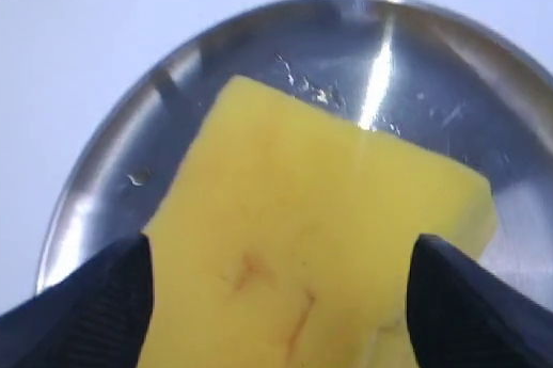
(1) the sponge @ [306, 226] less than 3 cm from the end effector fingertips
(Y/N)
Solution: N.
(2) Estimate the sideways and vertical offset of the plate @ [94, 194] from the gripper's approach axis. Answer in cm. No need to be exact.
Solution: 9 cm to the left, 4 cm down.
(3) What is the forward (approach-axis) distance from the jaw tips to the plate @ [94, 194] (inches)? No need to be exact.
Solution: Approximately 6 in.
